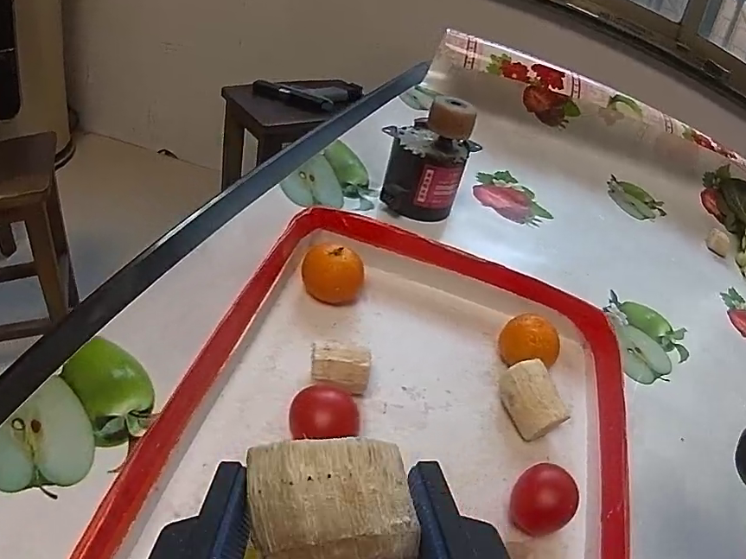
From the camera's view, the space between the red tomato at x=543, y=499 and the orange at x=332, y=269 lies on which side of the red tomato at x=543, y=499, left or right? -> left
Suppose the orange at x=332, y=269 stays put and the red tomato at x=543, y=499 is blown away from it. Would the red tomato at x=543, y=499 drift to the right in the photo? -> yes
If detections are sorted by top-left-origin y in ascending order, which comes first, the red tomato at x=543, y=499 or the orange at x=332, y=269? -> the orange
